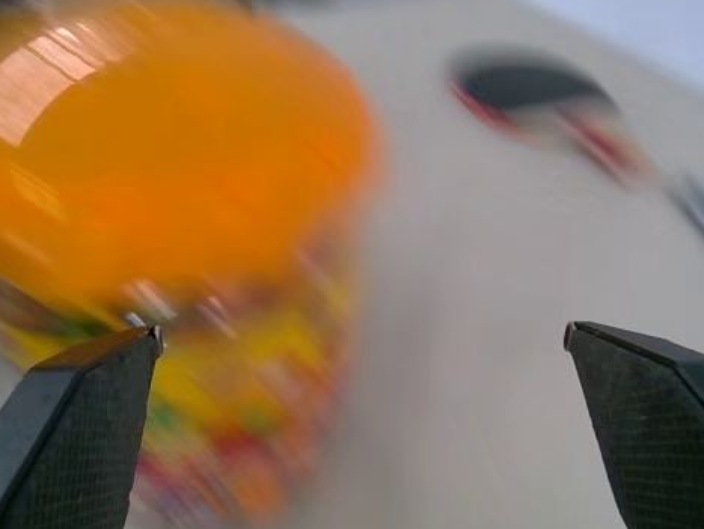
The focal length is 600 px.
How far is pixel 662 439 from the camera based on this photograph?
0.074m

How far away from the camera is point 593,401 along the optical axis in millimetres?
95

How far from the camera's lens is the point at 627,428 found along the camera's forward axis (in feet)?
0.273

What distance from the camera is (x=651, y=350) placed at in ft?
0.262

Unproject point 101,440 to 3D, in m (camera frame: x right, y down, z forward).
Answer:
(-0.033, 0.023, 0.075)

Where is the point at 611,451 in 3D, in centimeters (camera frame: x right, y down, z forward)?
(3.9, 2.8, 8.8)

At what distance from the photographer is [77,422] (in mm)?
68

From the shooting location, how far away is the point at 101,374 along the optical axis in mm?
77

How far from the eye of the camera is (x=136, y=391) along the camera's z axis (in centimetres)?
9.1

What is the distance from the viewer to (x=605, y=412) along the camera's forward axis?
9.1 cm

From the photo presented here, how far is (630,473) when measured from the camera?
8.1 cm
